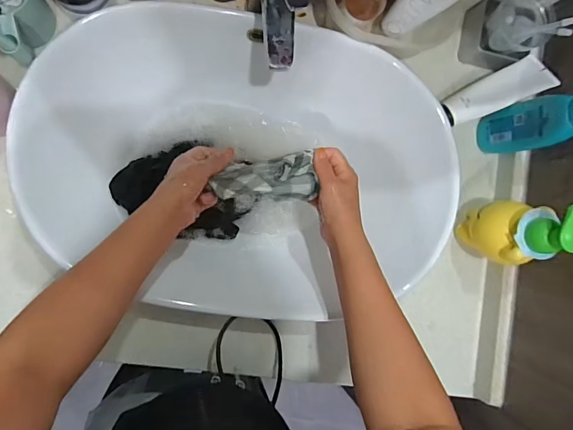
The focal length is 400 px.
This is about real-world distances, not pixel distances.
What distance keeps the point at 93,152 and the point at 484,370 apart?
0.64 meters

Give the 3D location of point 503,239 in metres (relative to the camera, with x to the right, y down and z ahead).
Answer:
(0.273, 0.028, 0.550)

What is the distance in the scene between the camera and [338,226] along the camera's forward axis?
1.580 feet

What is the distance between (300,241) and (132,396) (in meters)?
0.45

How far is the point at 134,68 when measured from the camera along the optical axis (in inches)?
20.62

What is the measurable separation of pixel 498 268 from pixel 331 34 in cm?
42.2

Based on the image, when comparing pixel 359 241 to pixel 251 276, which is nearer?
pixel 359 241

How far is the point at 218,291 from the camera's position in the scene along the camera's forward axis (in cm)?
54.9

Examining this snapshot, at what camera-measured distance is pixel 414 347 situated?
1.427 feet

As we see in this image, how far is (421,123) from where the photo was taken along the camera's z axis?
0.58m

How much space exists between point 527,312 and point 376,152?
29.3 centimetres

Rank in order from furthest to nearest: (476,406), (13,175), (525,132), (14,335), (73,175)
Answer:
1. (476,406)
2. (525,132)
3. (73,175)
4. (13,175)
5. (14,335)

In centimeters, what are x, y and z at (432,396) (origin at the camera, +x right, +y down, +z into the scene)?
(13.3, 16.8, 41.0)

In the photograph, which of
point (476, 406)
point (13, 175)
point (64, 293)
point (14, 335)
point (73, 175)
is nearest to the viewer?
point (14, 335)

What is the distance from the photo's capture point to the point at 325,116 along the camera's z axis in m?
0.62

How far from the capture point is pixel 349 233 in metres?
0.48

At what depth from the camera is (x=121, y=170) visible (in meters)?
0.54

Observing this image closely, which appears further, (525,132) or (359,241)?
(525,132)

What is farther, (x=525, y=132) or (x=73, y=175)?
(x=525, y=132)

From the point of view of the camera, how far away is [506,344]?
61.7 centimetres

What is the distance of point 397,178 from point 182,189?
32.9cm

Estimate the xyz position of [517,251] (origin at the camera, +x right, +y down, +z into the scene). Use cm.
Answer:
(28.2, 4.2, 53.6)

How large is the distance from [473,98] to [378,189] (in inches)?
7.13
